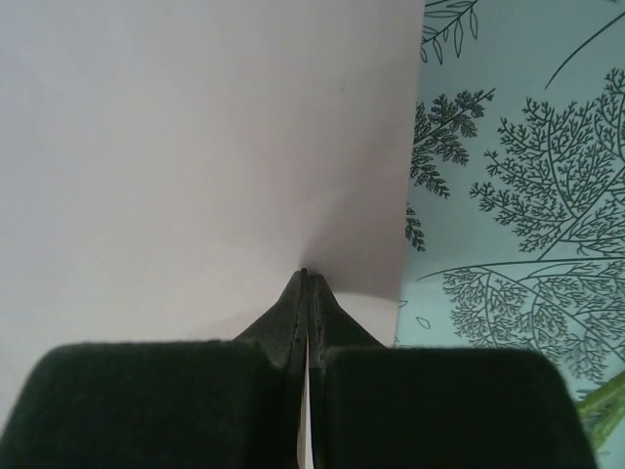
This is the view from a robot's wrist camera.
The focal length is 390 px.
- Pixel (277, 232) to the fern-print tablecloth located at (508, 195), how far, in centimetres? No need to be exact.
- 8 cm.
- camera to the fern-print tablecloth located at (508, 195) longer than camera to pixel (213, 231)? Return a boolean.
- False
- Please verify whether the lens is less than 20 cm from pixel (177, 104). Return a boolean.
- True
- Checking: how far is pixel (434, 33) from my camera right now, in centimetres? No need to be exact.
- 10 cm.
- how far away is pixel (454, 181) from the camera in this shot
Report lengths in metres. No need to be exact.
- 0.12 m.
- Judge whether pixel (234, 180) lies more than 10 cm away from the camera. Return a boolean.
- True
